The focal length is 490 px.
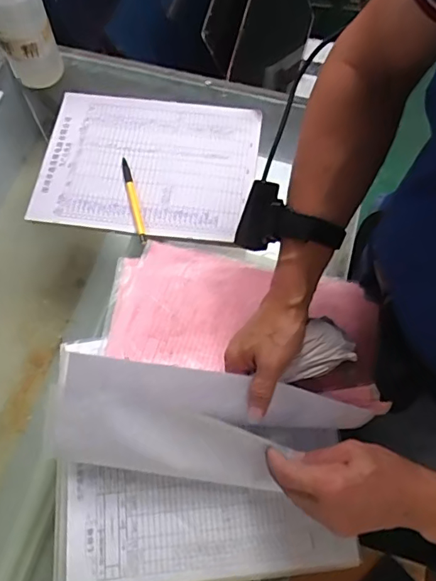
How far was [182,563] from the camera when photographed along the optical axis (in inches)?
19.35

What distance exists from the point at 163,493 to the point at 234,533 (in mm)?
84

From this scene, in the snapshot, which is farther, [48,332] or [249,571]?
[48,332]

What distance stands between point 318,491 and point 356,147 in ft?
0.988

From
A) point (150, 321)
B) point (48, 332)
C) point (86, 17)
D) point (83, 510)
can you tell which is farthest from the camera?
point (86, 17)

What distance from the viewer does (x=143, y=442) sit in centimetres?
47.0

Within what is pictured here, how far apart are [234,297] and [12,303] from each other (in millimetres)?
418

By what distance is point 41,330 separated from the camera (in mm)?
813

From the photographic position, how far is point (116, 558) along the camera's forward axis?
49.4cm

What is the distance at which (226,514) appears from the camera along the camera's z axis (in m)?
0.510

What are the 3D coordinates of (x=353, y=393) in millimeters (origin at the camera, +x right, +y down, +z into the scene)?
(136, 104, 492)

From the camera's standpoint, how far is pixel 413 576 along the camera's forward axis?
2.448 feet

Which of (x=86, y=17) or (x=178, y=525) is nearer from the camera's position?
(x=178, y=525)

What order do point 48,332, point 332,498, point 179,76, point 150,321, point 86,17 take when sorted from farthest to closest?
point 86,17 > point 48,332 > point 179,76 > point 150,321 > point 332,498

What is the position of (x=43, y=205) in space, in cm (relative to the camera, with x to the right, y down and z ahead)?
(-23.0, -11.2, 64.5)

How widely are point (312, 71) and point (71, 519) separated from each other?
100.4 cm

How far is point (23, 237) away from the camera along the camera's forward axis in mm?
838

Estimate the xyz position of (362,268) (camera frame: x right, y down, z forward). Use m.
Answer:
(0.190, -0.028, 0.642)

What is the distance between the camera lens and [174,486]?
51.8 cm

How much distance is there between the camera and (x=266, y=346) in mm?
460

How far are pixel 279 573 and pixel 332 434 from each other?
14.7 centimetres

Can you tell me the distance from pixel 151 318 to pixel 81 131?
30.4cm

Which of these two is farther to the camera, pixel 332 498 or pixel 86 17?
pixel 86 17
